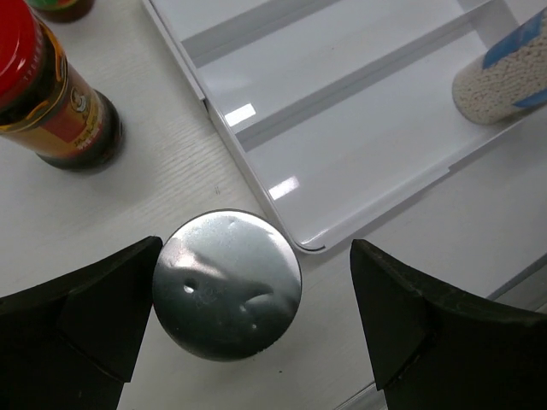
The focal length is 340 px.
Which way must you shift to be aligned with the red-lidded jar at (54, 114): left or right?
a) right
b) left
b
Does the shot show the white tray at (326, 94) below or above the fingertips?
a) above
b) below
a
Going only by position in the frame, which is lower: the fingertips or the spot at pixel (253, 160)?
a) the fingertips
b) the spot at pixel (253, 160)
a
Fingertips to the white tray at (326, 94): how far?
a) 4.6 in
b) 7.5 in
b
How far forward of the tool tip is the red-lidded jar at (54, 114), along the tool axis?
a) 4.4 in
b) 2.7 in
b
